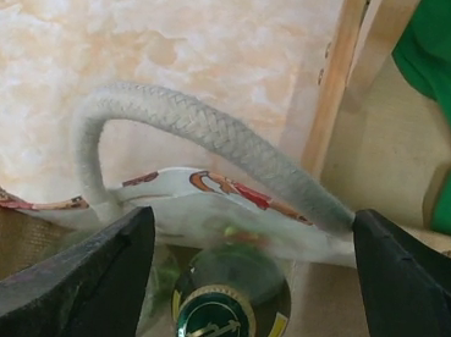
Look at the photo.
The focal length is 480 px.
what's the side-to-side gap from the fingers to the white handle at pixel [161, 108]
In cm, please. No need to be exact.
Should be 2cm to the left.
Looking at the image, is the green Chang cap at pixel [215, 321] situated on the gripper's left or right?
The green Chang cap at pixel [215, 321]? left.
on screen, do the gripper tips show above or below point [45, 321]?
The gripper tips appear above point [45, 321] in the image.
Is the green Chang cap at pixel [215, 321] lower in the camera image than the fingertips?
Yes.
